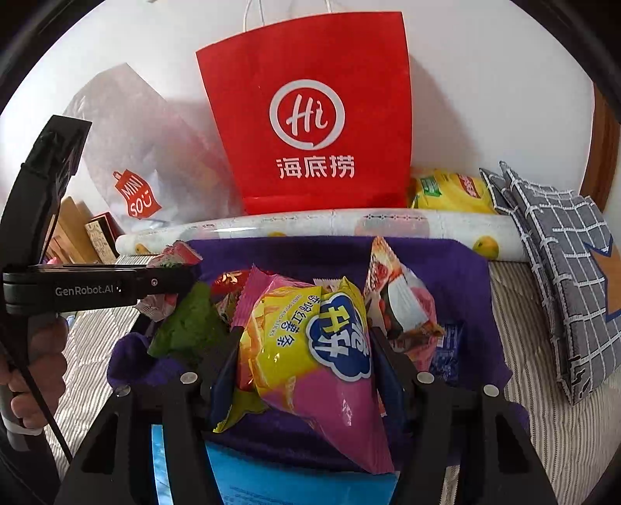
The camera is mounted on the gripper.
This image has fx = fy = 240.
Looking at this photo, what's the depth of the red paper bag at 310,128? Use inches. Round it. Roughly 9 inches
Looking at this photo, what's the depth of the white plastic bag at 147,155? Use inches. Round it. Roughly 9 inches
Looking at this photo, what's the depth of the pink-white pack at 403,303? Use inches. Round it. Roughly 5 inches
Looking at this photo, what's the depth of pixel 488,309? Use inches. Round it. Roughly 6 inches
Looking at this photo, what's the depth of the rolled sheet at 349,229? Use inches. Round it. Roughly 10 inches
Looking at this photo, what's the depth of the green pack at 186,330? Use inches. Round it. Roughly 6 inches
